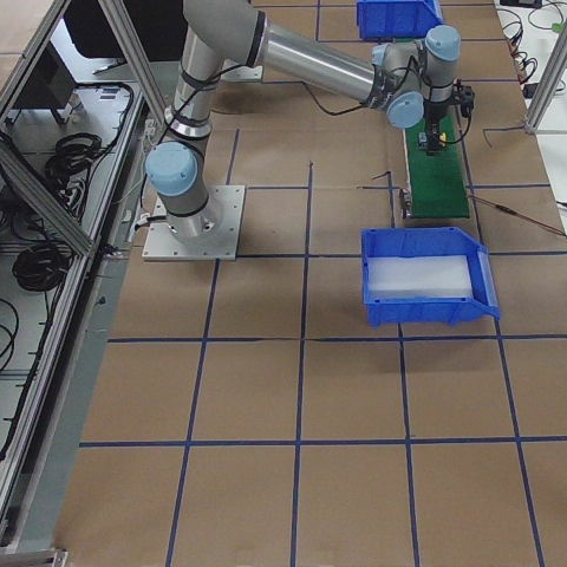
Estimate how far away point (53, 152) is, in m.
2.270
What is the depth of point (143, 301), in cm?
111.6
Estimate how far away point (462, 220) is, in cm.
122.4
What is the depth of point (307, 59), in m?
0.801
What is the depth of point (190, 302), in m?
1.116
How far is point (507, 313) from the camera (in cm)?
108.5
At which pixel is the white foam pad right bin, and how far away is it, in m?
(390, 277), 1.114 m
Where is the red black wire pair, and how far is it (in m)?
(508, 212), 1.246 m
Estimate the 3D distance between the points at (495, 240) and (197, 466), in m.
0.921
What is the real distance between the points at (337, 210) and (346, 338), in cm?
39.1
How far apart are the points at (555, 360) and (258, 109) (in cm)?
118.0
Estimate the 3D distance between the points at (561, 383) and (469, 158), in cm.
71.1
